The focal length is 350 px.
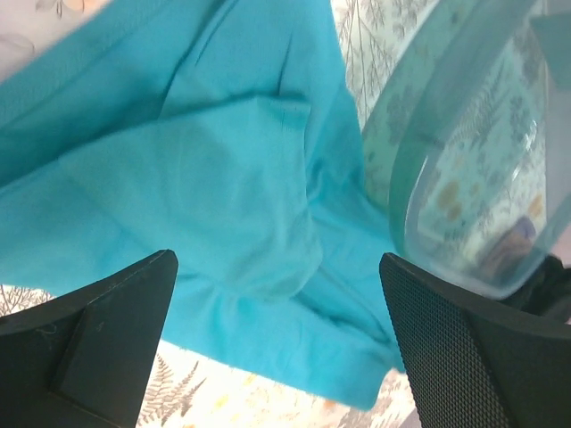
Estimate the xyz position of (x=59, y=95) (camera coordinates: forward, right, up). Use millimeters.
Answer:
(161, -102, 57)

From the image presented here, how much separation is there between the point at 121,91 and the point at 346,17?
0.492ft

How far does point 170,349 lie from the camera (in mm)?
277

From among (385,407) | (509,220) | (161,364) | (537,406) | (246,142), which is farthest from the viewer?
(385,407)

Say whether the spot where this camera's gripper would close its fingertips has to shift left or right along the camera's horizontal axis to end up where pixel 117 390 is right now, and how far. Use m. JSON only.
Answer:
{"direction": "left", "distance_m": 0.044}

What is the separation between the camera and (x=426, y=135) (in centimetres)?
20.0

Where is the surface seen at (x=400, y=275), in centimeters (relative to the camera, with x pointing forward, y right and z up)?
(12.4, 4.3, -2.1)

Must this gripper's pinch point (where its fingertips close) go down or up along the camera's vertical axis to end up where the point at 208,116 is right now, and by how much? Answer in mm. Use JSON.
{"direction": "up", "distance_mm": 75}

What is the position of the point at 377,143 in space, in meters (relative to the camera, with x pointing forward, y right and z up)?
(0.297, 0.084, 0.063)

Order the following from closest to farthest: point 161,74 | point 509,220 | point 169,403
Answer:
point 161,74, point 169,403, point 509,220

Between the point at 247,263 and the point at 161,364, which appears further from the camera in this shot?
the point at 161,364

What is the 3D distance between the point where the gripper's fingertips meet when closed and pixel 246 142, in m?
0.10

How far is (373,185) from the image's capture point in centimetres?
32.0

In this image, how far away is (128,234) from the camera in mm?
209

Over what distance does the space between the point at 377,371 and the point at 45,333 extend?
1.772ft

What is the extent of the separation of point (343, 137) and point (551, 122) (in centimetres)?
34.8

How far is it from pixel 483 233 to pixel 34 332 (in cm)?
56.8

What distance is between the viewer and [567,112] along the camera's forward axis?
399 millimetres

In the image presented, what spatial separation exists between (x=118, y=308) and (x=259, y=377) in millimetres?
303

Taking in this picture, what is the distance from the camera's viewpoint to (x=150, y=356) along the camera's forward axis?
12.2cm

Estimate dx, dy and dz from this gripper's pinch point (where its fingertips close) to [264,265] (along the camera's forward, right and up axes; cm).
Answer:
(10.7, -0.9, -1.7)

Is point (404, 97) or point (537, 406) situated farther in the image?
point (404, 97)

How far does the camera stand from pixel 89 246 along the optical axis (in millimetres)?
199

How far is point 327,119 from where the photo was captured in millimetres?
240

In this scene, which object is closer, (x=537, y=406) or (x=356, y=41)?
(x=537, y=406)

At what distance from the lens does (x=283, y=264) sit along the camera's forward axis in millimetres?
263

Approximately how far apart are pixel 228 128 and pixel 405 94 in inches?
6.33
